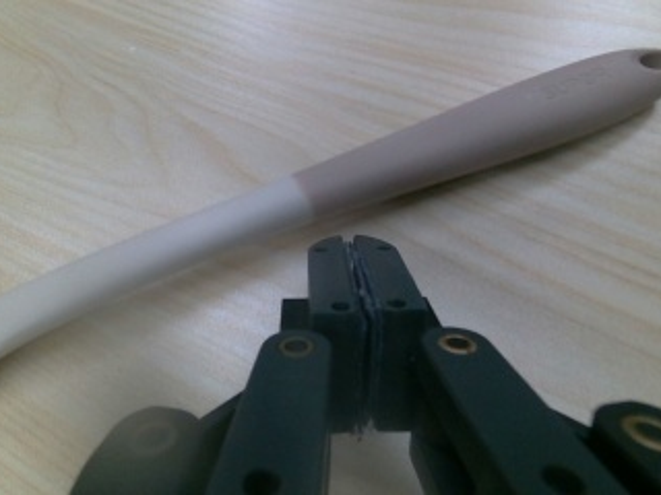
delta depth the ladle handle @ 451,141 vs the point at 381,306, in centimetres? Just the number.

5.4

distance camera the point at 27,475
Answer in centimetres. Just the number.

10.5

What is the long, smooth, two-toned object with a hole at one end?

A utensil handle

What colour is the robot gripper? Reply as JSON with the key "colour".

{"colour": "black"}

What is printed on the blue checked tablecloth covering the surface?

There is no blue checked tablecloth; the surface is bare with a light wood grain.

